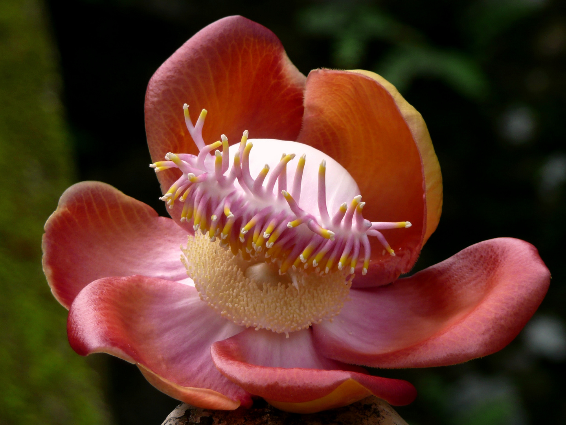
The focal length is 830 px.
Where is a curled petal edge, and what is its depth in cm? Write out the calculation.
Location: (304, 379)
Edges: (214, 363), (412, 400)
Apparent span = √((412 - 214)² + (400 - 363)²) = 201 px
Actual span ≈ 2.9 cm
Distance from the camera = focal length · actual span / apparent span = 830 · 2.9 / 201 = 12.0 cm
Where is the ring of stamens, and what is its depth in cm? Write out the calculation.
Location: (265, 235)
Edges: (166, 158), (347, 297)
Apparent span = √((347 - 166)² + (297 - 158)²) = 228 px
Actual span ≈ 3.5 cm
Distance from the camera = focal length · actual span / apparent span = 830 · 3.5 / 228 = 12.7 cm
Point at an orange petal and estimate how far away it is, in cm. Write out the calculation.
Location: (370, 159)
Edges: (333, 71), (414, 261)
Apparent span = √((414 - 333)² + (261 - 71)²) = 207 px
Actual span ≈ 3.6 cm
Distance from the camera = focal length · actual span / apparent span = 830 · 3.6 / 207 = 14.4 cm
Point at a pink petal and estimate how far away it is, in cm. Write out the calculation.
Location: (442, 309)
Edges: (321, 350), (549, 274)
Apparent span = √((549 - 321)² + (350 - 274)²) = 240 px
Actual span ≈ 4.0 cm
Distance from the camera = focal length · actual span / apparent span = 830 · 4.0 / 240 = 13.8 cm
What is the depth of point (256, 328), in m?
0.14
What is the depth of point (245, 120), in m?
0.15
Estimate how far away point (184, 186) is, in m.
0.13
